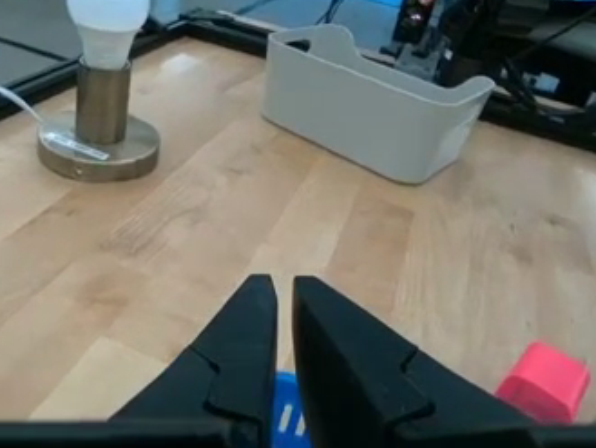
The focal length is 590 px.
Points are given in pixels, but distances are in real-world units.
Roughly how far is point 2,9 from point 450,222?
365.8cm

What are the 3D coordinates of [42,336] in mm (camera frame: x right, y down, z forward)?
(-133, 59, 295)

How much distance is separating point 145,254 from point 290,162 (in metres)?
0.198

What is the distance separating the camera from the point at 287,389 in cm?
24.1

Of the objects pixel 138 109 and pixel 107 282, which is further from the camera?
pixel 138 109

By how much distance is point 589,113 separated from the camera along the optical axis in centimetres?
74.0

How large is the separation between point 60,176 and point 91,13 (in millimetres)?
123

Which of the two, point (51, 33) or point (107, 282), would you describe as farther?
point (51, 33)

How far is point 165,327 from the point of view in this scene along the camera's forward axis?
32.4 cm

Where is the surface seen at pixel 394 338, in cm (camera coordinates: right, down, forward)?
(1.2, 1.5, 8.2)

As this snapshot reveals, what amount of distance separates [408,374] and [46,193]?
0.384 metres

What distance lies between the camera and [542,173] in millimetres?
641

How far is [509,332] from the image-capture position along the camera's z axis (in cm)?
39.5

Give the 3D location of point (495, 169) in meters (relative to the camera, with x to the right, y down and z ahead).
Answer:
(0.198, -0.057, 0.623)

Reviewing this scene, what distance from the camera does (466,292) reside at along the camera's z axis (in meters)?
0.422

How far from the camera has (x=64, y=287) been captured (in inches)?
12.97

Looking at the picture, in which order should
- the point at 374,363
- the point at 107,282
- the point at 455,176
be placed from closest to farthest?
the point at 374,363 < the point at 107,282 < the point at 455,176

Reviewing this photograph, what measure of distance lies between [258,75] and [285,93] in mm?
159

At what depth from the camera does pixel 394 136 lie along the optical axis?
1.704ft

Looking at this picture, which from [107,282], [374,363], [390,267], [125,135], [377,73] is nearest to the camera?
[374,363]

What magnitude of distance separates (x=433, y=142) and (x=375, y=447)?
47.3 centimetres

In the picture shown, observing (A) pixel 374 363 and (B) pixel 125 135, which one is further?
(B) pixel 125 135

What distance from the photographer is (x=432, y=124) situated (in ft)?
1.653
